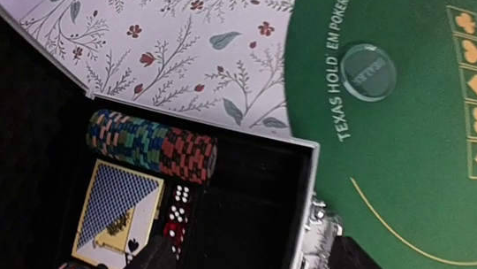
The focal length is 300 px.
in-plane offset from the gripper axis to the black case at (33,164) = left by 16.8 centimeters / down by 3.8 centimeters
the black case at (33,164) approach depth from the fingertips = 8.4 centimeters
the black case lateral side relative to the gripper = left
